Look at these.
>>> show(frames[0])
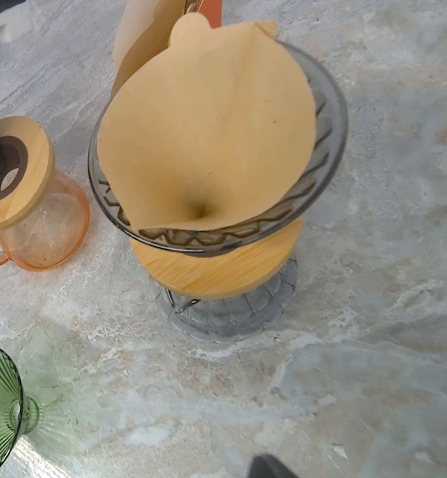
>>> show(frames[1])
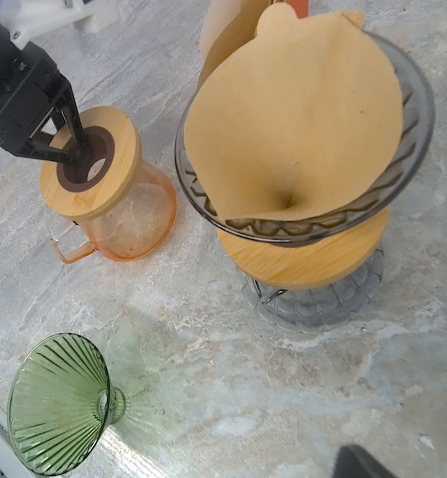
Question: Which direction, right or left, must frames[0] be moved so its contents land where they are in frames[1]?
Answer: right

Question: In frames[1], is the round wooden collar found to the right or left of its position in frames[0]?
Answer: right

